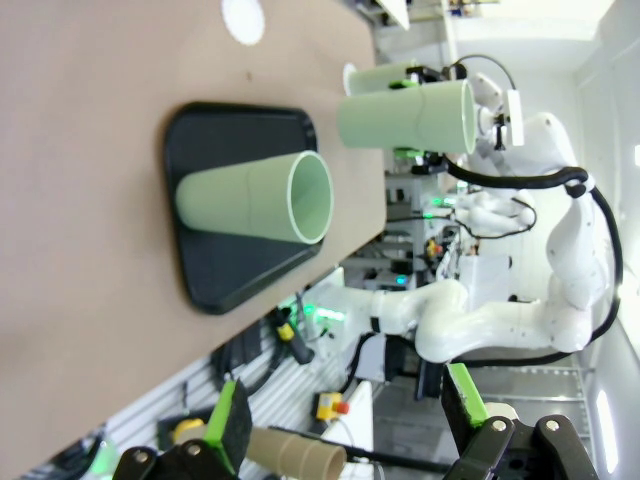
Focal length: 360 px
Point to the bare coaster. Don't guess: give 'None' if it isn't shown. 243,17
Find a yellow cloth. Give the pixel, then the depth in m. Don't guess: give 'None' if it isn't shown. None
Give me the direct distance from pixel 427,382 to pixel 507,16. 3.76m
